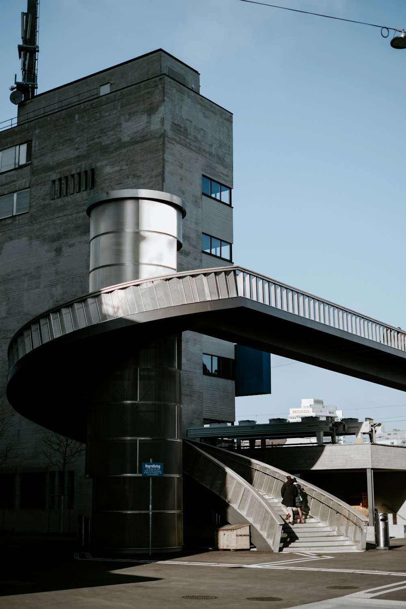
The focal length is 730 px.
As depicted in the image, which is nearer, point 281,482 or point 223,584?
point 223,584

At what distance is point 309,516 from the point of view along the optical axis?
2548cm

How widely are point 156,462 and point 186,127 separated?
23608 mm

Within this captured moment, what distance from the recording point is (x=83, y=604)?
11.9m

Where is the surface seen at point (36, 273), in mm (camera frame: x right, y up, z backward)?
(-9843, 1815, -42938)

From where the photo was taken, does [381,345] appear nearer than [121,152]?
Yes

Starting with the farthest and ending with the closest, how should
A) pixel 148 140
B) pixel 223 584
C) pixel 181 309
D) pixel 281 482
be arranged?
pixel 148 140
pixel 281 482
pixel 181 309
pixel 223 584

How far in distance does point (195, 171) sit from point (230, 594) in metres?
30.5

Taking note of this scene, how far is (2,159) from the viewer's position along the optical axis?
46.9m

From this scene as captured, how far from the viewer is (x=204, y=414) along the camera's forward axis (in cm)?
3956

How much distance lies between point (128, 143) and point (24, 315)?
38.6 ft

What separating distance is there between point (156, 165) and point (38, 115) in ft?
43.8

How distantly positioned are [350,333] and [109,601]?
17.9 m

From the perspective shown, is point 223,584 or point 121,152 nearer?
point 223,584

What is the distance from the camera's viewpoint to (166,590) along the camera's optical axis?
13625 millimetres

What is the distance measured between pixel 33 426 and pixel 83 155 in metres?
16.0

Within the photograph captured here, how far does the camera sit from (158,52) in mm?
42344

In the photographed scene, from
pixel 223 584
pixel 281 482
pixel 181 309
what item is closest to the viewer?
pixel 223 584

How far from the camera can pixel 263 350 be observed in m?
27.3

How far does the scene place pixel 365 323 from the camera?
2922 centimetres

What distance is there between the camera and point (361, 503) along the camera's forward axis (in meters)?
35.4

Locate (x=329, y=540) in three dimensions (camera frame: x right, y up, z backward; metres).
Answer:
(4.16, -7.78, -23.95)

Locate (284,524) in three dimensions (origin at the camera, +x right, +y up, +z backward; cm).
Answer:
(264, -712, -2348)
